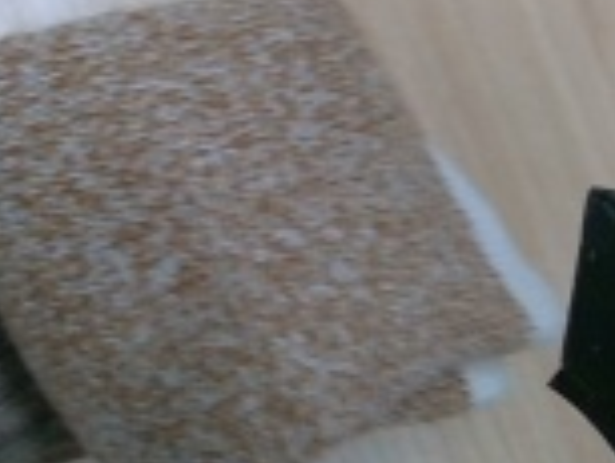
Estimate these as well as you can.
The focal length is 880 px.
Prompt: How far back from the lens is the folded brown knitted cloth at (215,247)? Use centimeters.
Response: about 15.9 centimeters

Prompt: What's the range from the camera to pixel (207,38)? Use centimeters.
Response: about 16.8 centimeters

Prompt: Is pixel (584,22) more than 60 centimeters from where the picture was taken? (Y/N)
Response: N

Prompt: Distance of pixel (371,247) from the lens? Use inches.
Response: about 7.0 inches

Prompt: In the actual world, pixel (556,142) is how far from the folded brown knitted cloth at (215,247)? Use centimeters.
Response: about 16.3 centimeters

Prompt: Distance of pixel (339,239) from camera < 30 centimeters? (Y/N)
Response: Y

